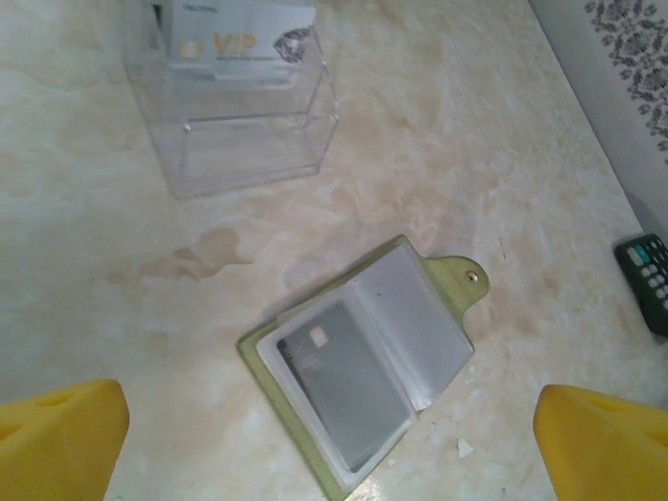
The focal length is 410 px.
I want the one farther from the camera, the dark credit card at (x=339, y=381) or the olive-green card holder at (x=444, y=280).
the olive-green card holder
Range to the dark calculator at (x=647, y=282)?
approximately 468 mm
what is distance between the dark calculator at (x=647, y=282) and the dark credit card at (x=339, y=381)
approximately 430 mm
